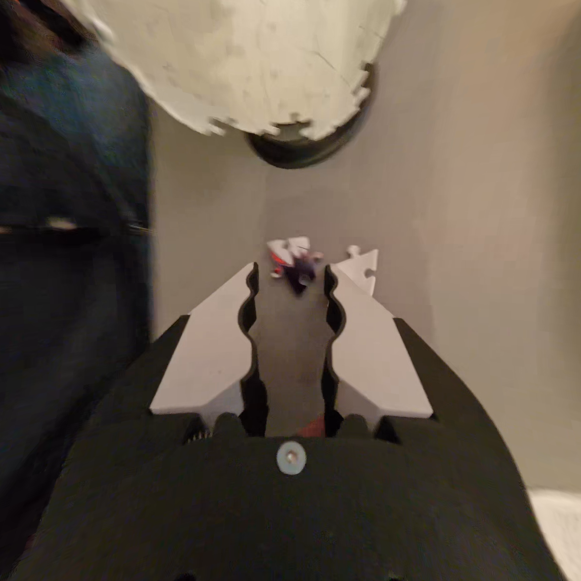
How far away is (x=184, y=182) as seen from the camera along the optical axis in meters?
0.196

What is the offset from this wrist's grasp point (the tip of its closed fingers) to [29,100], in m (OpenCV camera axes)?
(-0.262, -0.176, 0.092)

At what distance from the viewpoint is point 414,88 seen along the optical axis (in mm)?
141

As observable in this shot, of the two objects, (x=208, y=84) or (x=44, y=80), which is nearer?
(x=208, y=84)

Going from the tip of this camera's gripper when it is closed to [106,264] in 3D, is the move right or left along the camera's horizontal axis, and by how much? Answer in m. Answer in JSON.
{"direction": "left", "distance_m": 0.150}

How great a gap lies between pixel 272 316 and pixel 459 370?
0.112m

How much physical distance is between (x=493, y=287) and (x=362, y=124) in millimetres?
120

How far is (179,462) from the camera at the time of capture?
0.049 metres

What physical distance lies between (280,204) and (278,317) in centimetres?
7.8

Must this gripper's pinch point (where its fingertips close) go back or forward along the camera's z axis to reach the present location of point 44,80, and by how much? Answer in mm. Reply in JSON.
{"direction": "forward", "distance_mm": 95}

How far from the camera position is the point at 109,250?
0.673ft

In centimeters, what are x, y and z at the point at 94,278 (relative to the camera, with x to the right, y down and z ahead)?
(-15.1, -0.9, 18.8)

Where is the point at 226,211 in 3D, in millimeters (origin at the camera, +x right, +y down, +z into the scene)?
(-48, -59, 182)

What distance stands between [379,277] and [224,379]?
0.109m

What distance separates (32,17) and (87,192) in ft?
7.064

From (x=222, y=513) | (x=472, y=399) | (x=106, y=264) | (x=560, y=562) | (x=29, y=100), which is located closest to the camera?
(x=222, y=513)

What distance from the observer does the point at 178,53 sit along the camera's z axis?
132 mm

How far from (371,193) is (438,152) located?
39 millimetres

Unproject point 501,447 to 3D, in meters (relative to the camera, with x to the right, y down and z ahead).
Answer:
(0.048, 0.036, 0.055)

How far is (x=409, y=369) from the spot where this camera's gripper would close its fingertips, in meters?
0.095

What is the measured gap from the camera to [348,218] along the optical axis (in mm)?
152

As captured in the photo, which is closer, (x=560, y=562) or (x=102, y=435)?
(x=102, y=435)

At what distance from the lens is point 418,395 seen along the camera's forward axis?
66mm

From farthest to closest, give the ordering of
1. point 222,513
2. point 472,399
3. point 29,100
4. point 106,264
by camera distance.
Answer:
point 29,100
point 106,264
point 472,399
point 222,513

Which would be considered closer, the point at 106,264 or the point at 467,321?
the point at 467,321

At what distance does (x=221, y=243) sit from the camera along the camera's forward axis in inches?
7.20

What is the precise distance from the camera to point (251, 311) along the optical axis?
107 mm
